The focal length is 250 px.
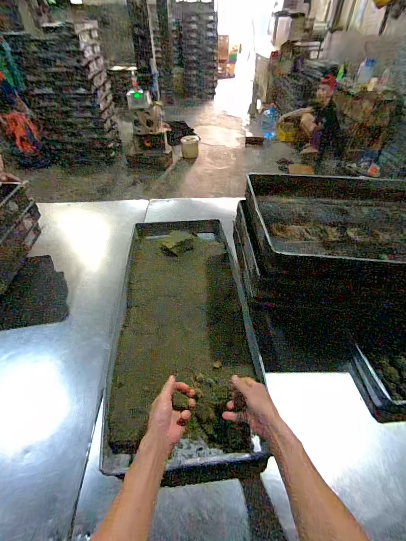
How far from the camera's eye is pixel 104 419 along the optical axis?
1.830 feet

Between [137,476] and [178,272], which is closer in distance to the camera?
[137,476]

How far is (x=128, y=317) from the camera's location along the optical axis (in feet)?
2.54

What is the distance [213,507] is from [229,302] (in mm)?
488

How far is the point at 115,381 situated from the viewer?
2.044 feet

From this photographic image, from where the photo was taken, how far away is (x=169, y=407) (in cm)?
50.2

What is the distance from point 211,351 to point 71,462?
396 millimetres

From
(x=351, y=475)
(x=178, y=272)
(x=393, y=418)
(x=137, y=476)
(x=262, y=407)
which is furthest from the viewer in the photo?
(x=178, y=272)

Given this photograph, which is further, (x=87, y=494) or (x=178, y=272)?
(x=178, y=272)

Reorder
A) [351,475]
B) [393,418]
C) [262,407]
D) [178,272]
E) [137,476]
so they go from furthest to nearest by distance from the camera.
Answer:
[178,272]
[393,418]
[351,475]
[262,407]
[137,476]

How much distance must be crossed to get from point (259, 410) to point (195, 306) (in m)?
0.39

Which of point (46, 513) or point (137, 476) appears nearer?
point (137, 476)

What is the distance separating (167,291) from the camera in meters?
0.86

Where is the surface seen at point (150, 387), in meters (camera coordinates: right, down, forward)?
(-0.129, 0.291, 0.631)

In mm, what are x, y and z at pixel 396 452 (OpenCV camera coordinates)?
(433, 407, 570)

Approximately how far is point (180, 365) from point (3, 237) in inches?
29.03

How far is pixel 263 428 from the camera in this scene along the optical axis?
1.551 feet

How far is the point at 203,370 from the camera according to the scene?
2.148 ft

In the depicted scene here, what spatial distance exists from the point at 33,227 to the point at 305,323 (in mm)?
999

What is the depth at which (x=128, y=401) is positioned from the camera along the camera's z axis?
0.60 metres

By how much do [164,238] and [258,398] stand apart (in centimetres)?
67.7

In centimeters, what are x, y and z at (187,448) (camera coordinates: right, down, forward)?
(-3.4, 39.3, 56.2)

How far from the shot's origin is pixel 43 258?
98.9 cm
